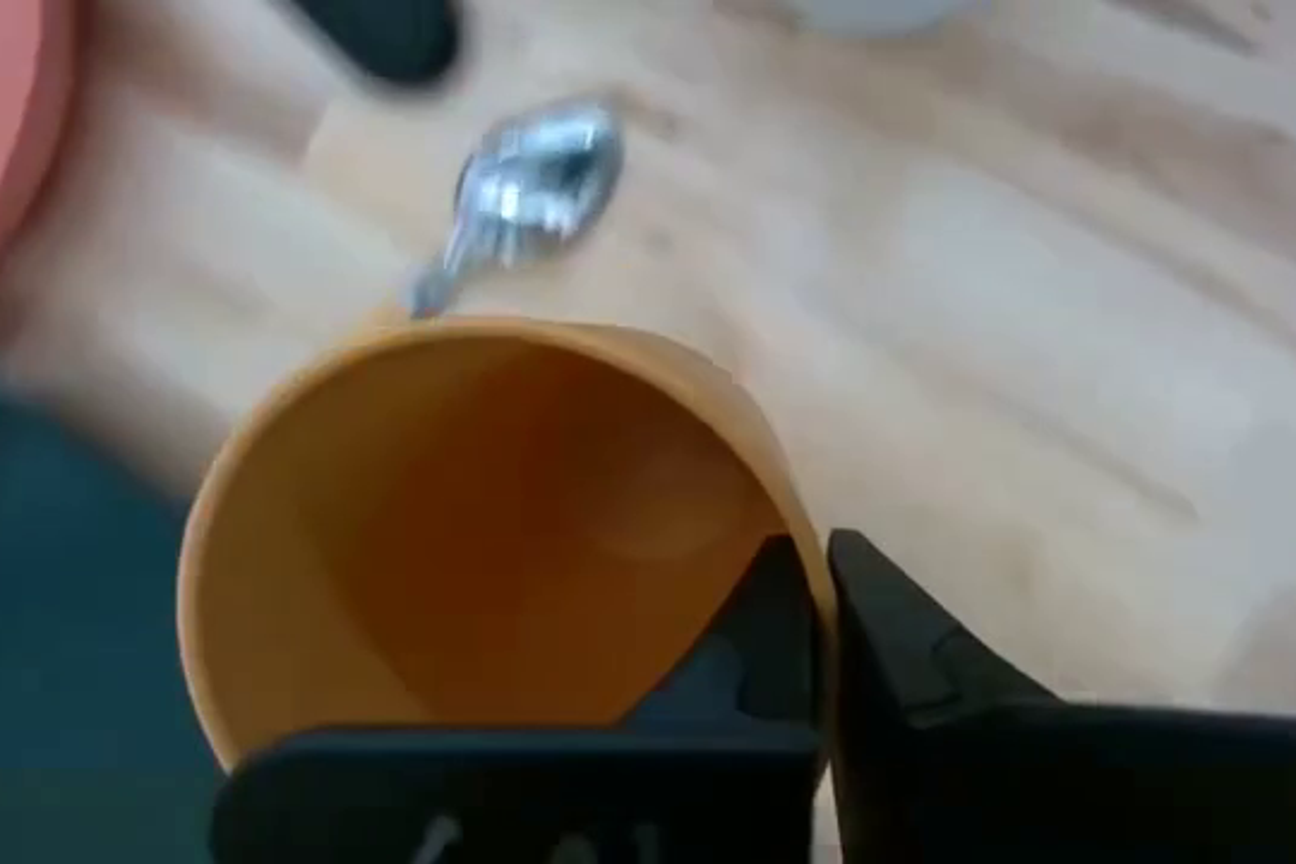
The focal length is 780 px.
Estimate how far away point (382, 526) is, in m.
0.13
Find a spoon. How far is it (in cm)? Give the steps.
Location: (546, 164)
Endpoints: (478, 147), (534, 259)
Size in pixels = sqrt((534 - 478)^2 + (259 - 147)^2) = 125 px
Actual size ≈ 4.7 cm
Depth = focal length * actual size / size in pixels = 780 * 4.7 / 125 = 29.3 cm
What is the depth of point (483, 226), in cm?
28.0
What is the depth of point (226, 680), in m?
0.10
